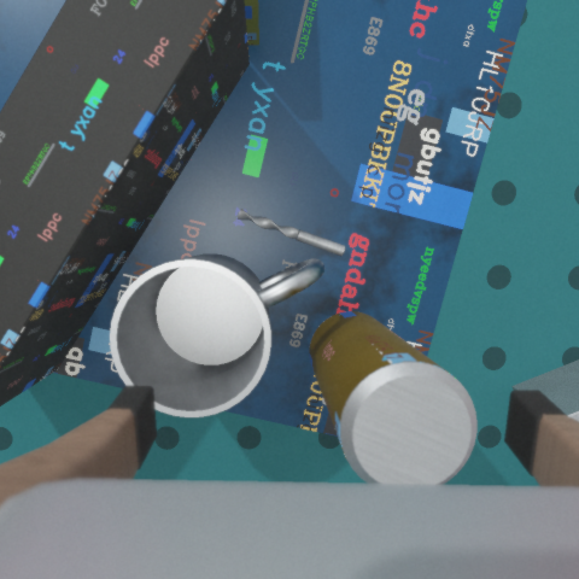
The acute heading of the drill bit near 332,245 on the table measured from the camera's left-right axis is 20 degrees.
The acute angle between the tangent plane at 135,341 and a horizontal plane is 90 degrees.
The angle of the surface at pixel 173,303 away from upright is 90 degrees.
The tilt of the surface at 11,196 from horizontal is 0 degrees.
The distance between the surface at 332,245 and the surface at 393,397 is 0.14 m.
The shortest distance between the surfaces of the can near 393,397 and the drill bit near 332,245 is 0.04 m.
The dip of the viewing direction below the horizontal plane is 83 degrees.
